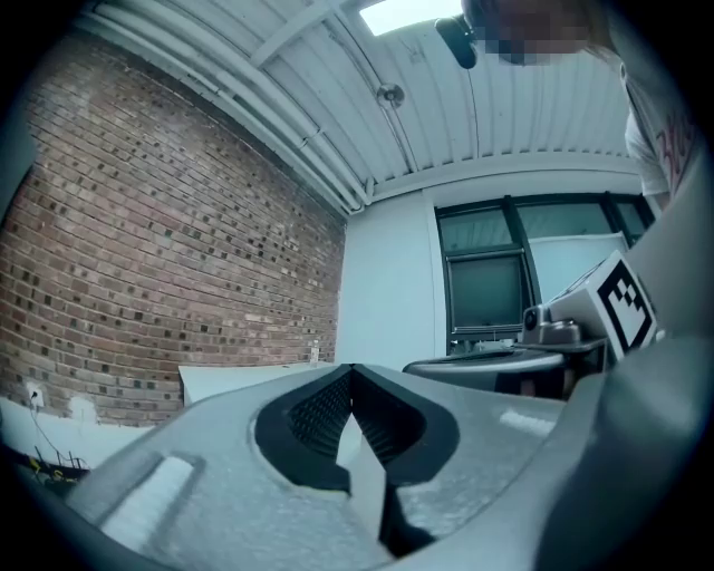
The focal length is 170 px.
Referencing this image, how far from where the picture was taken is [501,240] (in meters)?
1.520

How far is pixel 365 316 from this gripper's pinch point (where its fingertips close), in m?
1.671

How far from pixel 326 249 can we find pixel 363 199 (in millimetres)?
719

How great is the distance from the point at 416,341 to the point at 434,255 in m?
0.841

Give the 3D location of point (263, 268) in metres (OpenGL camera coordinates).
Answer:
(-0.656, 0.104, -1.195)

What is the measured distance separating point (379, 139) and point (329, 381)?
83.35 inches

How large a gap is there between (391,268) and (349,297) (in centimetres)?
56.8

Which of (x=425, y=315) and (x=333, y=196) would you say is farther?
(x=333, y=196)

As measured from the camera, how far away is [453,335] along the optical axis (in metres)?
1.460

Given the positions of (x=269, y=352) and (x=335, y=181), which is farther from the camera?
(x=335, y=181)

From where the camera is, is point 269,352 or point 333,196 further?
point 333,196

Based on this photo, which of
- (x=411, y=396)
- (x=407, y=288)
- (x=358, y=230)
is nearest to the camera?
(x=411, y=396)

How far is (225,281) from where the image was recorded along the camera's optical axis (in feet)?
3.098

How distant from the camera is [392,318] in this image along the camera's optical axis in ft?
5.220

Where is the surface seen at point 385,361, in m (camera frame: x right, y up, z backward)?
(0.331, -0.760, -1.490)

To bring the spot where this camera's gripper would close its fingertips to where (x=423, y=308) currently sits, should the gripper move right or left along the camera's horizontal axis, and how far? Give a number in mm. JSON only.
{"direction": "right", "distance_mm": 661}

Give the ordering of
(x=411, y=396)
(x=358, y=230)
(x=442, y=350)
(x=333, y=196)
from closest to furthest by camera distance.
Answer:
(x=411, y=396)
(x=442, y=350)
(x=333, y=196)
(x=358, y=230)

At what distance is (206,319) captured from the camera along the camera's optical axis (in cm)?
81.6

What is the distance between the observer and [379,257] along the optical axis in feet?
6.125

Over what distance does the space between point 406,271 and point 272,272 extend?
1.246 metres

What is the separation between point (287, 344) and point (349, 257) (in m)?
1.254

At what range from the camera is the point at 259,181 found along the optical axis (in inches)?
46.01

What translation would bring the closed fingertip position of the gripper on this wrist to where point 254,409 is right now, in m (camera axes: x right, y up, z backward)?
(-0.044, 0.004, 0.060)

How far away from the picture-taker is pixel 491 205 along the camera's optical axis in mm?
1610

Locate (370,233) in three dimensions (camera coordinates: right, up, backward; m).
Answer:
(0.252, 0.598, -2.028)

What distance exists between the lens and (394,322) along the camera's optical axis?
5.132ft

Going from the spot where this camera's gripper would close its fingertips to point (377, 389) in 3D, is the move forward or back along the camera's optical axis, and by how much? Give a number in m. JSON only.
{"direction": "back", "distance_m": 0.033}
